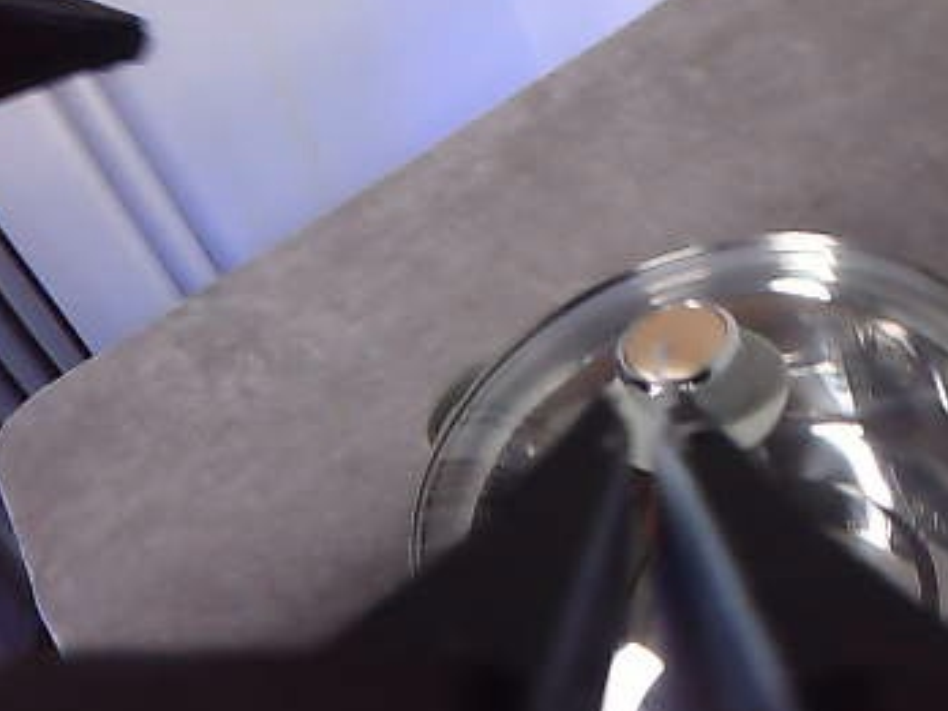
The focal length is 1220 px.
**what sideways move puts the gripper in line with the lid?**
Right: 8.6 centimetres.

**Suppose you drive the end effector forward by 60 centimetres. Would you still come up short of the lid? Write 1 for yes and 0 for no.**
0

